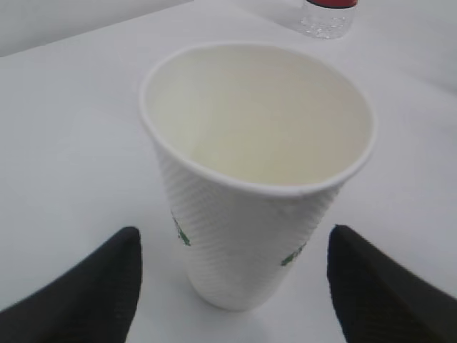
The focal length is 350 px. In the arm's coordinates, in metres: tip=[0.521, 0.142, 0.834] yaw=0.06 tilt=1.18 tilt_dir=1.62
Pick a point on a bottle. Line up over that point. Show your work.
Bottle: pixel (327, 19)
Where the gripper would land: (235, 252)
Gap right in the image ≈ 0.112 m
Gap up in the image ≈ 0.345 m
Image right, in the arm's axes = (cos(yaw), sin(yaw)) = (cos(0.06), sin(0.06)) = (0.998, 0.060)
Image up, in the arm's axes = (-sin(yaw), cos(yaw)) = (-0.060, 0.998)
Move = gap right × image right + gap up × image up = 0.112 × (0.998, 0.060) + 0.345 × (-0.060, 0.998) = (0.091, 0.351) m
Target = tip + move = (0.521, 0.142) + (0.091, 0.351) = (0.612, 0.493) m
Distance to move = √(0.091² + 0.351²) = 0.363 m
Lined up already (within 0.02 m)? 0.363 ≥ 0.02, so no
